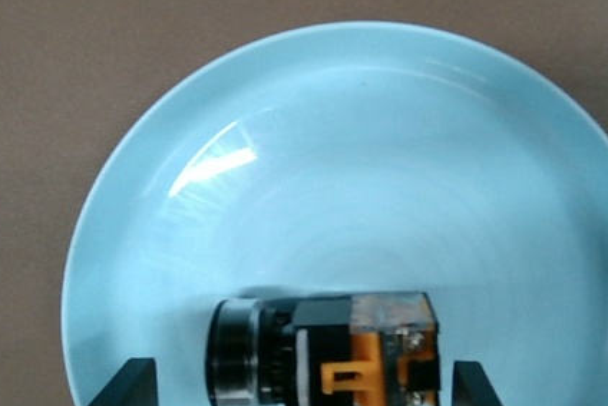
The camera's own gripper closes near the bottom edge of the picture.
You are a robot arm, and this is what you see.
Prompt: The switch: how do the jaws need to move on all three axes to get there?
Response: right by 0.010 meters, up by 0.016 meters, back by 0.012 meters

